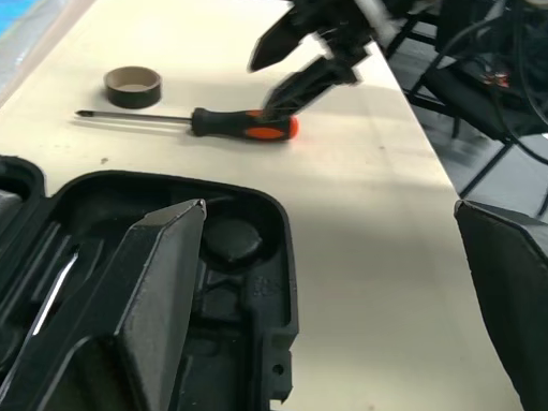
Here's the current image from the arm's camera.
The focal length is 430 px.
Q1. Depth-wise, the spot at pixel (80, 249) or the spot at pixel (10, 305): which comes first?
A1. The spot at pixel (10, 305).

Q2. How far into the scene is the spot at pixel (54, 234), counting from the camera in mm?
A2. 237 mm.

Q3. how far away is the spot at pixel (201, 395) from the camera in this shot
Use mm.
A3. 196 mm.

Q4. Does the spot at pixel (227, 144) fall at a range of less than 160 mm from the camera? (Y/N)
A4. N.

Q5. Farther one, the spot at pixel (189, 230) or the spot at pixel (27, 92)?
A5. The spot at pixel (27, 92).

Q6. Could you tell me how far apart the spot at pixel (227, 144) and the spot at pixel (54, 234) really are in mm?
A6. 170 mm.

